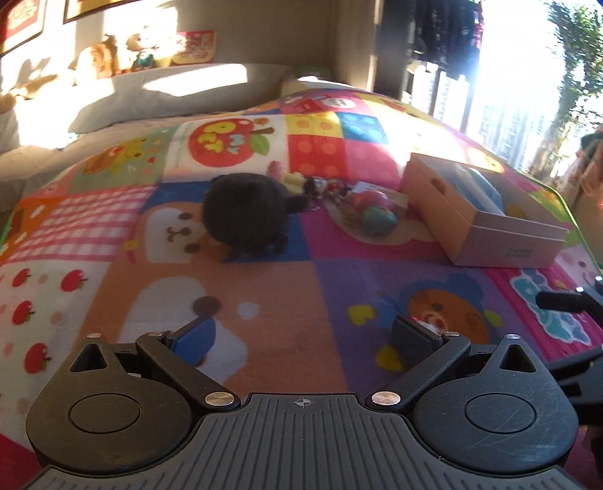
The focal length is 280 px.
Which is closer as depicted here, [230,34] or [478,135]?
[230,34]

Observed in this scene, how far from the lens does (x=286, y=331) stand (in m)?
0.198

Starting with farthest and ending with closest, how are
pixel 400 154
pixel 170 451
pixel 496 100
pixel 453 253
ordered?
1. pixel 496 100
2. pixel 400 154
3. pixel 453 253
4. pixel 170 451

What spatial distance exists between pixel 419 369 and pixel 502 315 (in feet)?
0.740

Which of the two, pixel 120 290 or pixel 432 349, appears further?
pixel 120 290

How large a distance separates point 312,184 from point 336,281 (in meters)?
0.156

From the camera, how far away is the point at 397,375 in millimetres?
171

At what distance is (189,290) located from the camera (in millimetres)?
219

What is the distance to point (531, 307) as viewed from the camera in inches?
9.14

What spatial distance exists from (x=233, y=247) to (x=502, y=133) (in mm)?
3096

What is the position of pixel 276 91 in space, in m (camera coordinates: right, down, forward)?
(-0.126, -0.782, 1.248)

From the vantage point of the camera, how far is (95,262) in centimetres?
22.8

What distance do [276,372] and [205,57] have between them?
5.417 feet

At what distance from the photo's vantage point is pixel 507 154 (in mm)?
2179

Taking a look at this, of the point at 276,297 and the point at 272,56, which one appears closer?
the point at 276,297

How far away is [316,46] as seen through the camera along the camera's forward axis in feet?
4.236

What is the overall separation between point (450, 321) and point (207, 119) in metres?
0.515

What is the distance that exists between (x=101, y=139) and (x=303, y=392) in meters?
1.240

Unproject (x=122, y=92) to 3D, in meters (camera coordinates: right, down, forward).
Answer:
(-0.942, -0.823, 1.088)

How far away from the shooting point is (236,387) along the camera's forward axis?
0.156 meters

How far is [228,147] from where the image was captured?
0.428 m

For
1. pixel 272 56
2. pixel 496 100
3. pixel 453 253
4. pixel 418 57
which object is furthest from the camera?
pixel 496 100

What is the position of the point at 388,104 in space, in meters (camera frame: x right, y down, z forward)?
(0.215, -0.360, 0.614)
